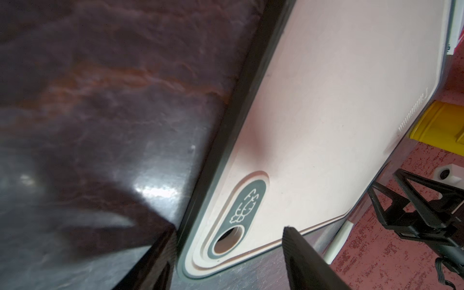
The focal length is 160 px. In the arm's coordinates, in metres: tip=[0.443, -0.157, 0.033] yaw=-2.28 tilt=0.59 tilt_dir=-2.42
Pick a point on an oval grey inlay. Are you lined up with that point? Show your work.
Oval grey inlay: at (237, 216)
Spot straight below the gripper: (220, 219)
Offset right in the picture ≈ 0.014 m
Offset up in the picture ≈ -0.007 m
Picture right, in the arm's axes = (cos(yaw), sin(yaw)) = (cos(-2.28), sin(-2.28)) = (-0.651, -0.759)
Picture up, in the arm's axes = (-sin(yaw), cos(yaw)) = (0.759, -0.651)
Move = offset right × picture right + offset up × picture up = 0.014 × (-0.651, -0.759) + (-0.007) × (0.759, -0.651) = (-0.014, -0.006) m
Target = tip + move = (0.443, -0.157) + (-0.014, -0.006) = (0.429, -0.163) m
Length of the move = √((-0.014)² + (-0.006)²) = 0.015 m
Lined up (within 0.02 m)? 0.015 < 0.02, so yes
